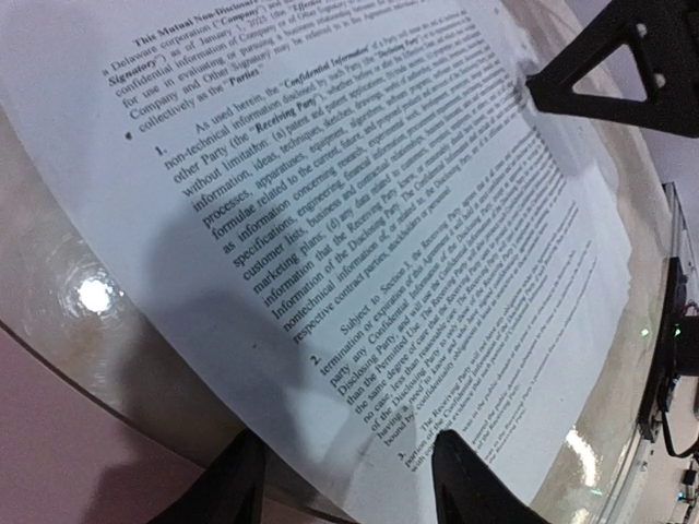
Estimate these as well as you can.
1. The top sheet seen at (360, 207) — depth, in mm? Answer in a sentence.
The photo places the top sheet seen at (360, 207) at a depth of 115 millimeters.
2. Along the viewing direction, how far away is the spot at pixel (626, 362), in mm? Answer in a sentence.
Along the camera's viewing axis, the spot at pixel (626, 362) is 221 millimeters out.
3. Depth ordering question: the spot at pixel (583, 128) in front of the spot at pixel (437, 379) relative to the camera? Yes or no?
no
